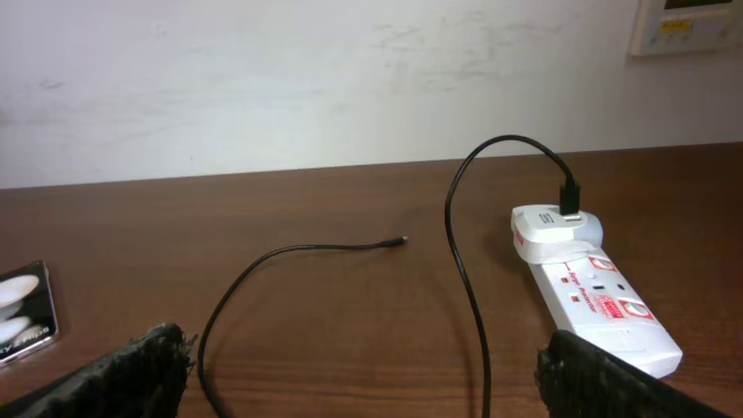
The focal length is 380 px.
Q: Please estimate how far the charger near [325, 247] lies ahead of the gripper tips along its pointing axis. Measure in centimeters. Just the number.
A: 30.6
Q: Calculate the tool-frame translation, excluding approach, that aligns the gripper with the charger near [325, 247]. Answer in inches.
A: left 2.0 and down 6.0
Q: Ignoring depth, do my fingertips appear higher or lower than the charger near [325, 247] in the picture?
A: lower
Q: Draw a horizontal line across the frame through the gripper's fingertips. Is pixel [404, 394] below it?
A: yes
